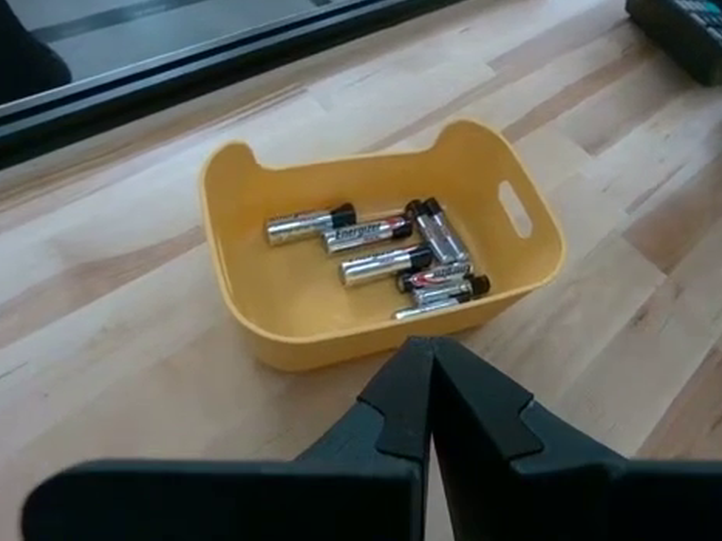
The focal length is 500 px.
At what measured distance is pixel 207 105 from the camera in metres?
0.312

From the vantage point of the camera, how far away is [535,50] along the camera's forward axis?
407mm

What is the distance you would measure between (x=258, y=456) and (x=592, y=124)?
1.073 ft

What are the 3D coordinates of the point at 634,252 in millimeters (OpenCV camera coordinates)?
(173, -11, 306)

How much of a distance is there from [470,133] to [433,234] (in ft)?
0.184

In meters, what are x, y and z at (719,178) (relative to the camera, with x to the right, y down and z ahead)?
(0.269, -0.069, 0.359)

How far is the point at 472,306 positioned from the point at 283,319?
3.68 inches

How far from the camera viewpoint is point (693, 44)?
0.414 meters

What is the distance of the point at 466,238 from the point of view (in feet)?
0.927

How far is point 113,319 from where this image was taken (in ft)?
0.770

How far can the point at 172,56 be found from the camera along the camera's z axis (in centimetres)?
31.3

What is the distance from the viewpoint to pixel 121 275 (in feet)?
0.807

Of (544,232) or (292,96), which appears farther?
(292,96)

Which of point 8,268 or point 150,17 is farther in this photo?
point 150,17

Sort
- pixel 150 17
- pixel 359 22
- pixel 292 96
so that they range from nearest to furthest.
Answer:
pixel 292 96 → pixel 359 22 → pixel 150 17

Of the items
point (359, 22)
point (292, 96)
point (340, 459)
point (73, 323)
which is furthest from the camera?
point (359, 22)

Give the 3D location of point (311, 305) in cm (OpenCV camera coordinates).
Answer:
(-2.4, 1.7, 25.1)

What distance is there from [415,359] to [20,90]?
163.7cm

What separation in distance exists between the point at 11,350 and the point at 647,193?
1.239ft

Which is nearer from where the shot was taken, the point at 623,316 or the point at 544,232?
the point at 544,232

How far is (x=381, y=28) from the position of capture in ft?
1.257

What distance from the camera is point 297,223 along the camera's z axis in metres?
0.263

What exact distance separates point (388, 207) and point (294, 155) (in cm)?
6.7
